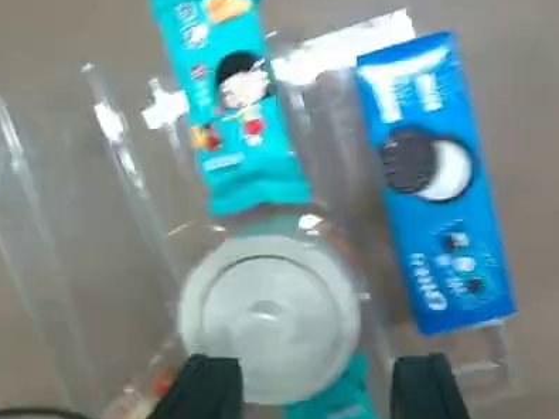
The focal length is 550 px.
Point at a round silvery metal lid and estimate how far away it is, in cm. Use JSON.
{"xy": [269, 302], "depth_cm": 23.7}
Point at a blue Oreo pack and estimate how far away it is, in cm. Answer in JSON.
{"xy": [416, 108], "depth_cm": 31.8}
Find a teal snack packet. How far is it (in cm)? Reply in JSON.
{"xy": [205, 13], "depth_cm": 27.0}
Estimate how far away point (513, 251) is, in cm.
41.9
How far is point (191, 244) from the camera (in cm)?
41.2
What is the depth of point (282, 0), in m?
0.389
